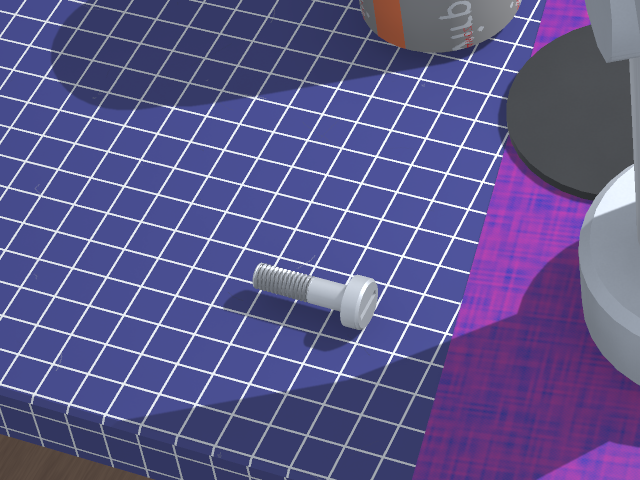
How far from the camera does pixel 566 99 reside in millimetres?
1006

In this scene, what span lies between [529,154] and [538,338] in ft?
0.28

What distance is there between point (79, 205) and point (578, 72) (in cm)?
19.7

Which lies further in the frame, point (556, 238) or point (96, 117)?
point (96, 117)

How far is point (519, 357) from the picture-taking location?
3.056ft

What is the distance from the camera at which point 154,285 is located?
3.198 feet

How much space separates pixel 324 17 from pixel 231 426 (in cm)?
20.5

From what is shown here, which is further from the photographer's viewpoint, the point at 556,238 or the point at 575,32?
the point at 575,32

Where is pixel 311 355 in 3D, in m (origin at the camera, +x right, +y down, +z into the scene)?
(-0.003, 0.041, 0.944)

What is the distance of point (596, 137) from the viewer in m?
0.99

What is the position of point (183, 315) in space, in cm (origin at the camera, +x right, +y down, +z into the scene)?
(-5.0, 2.7, 96.3)

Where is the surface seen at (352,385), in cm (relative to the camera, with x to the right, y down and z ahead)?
(1.1, 5.1, 93.3)

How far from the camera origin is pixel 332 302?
0.94 meters

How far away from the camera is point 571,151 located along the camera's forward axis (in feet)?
3.24

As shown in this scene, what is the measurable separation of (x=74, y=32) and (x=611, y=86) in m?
0.22

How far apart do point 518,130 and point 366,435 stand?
5.82 inches

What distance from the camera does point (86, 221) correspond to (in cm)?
100.0

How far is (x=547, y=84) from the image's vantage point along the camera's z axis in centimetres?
101.3

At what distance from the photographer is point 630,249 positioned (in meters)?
0.91

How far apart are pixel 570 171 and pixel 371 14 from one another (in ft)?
0.36
